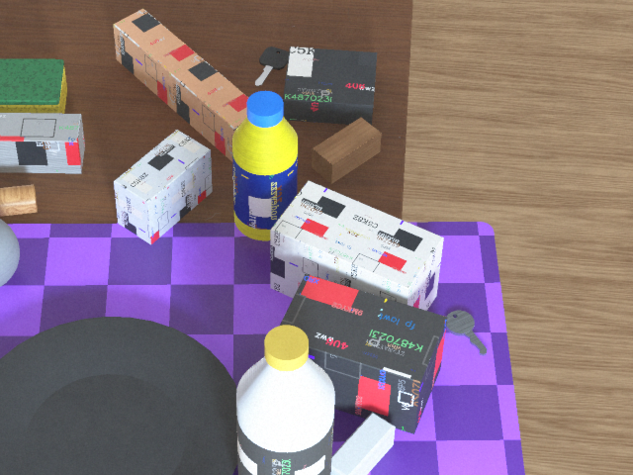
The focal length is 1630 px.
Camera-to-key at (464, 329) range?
1.37m
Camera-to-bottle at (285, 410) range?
1.12m
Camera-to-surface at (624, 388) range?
2.34m
